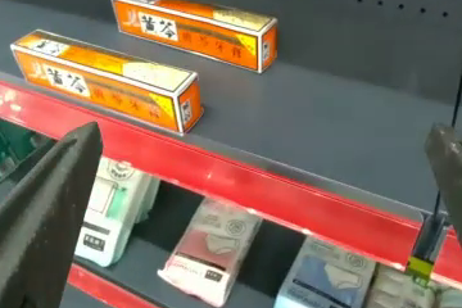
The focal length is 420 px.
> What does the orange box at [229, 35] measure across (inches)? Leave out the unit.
2.0
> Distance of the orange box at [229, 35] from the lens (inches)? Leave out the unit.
16.4
